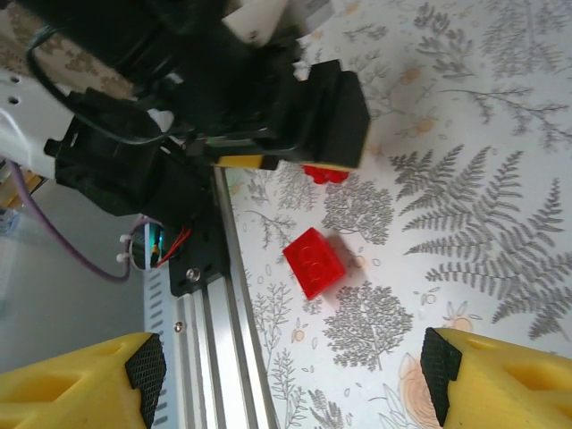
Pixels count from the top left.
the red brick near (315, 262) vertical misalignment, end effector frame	down by 6.9 centimeters
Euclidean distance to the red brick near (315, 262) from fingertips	16.6 centimeters
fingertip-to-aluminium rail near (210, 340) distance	24.1 centimeters
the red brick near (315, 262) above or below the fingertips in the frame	above
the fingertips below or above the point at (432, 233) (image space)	below
